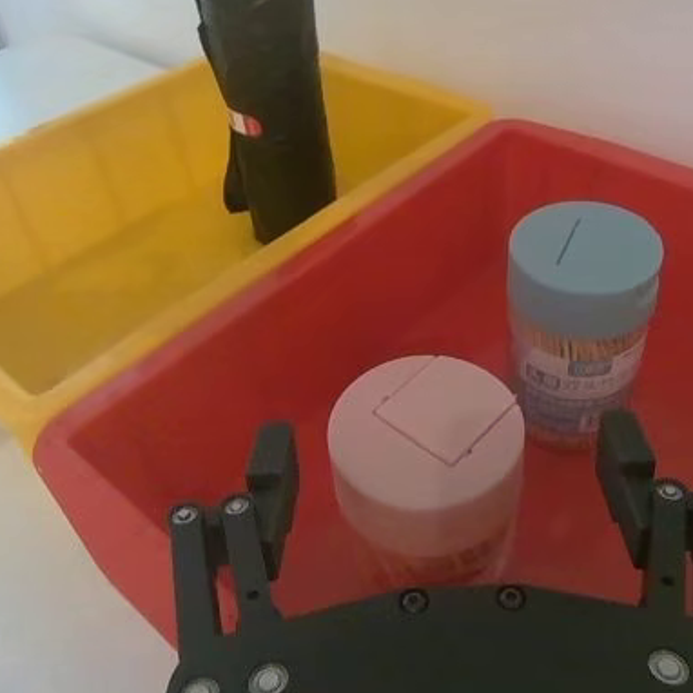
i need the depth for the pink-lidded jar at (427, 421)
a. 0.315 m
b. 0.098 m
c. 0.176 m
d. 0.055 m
c
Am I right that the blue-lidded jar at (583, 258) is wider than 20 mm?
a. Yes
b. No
a
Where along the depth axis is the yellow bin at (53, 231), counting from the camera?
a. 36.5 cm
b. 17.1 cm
a
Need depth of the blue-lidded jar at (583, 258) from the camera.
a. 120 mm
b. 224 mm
b
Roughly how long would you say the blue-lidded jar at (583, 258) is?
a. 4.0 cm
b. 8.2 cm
b
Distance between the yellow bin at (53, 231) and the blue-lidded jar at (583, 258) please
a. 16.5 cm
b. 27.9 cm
b
